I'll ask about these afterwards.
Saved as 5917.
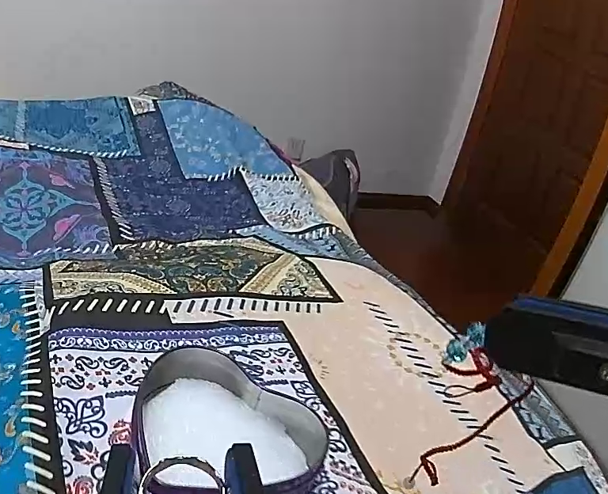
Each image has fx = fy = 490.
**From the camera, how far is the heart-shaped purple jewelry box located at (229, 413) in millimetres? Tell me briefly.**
Estimated at 236 mm.

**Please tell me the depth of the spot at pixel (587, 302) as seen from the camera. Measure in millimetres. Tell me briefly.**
The depth is 1096 mm.

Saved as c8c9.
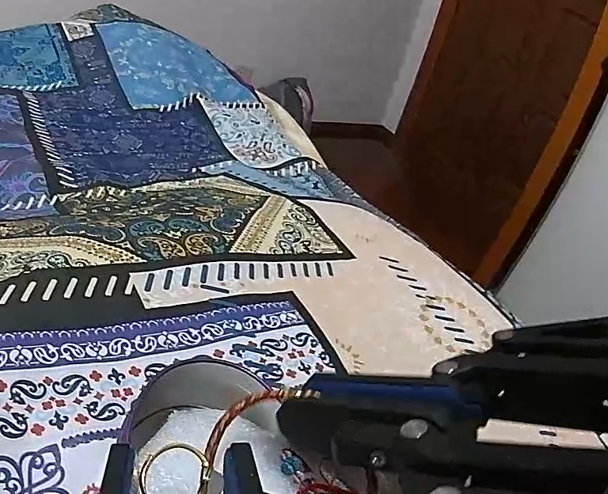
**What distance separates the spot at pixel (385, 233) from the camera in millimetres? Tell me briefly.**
380 mm or so.

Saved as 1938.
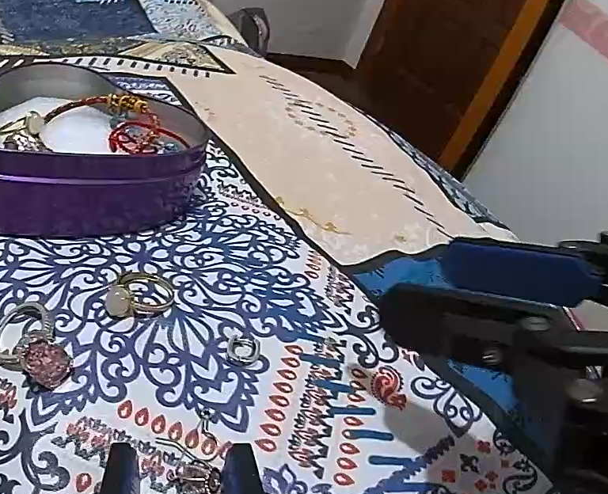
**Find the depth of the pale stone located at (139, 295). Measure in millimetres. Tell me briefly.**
Looks like 151 mm.

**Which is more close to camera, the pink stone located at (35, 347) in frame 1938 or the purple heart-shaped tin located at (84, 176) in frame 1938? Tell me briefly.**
Going with the pink stone.

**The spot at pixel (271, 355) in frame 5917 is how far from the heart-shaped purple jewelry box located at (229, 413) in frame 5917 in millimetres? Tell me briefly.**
Roughly 85 mm in a straight line.

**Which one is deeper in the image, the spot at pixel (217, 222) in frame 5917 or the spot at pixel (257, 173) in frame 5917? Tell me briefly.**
It's the spot at pixel (257, 173) in frame 5917.

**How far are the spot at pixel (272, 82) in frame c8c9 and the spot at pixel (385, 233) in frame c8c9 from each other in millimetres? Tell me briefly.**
It's about 1507 mm.

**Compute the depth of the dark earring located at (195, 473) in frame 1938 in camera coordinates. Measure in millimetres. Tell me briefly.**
Depth: 113 mm.

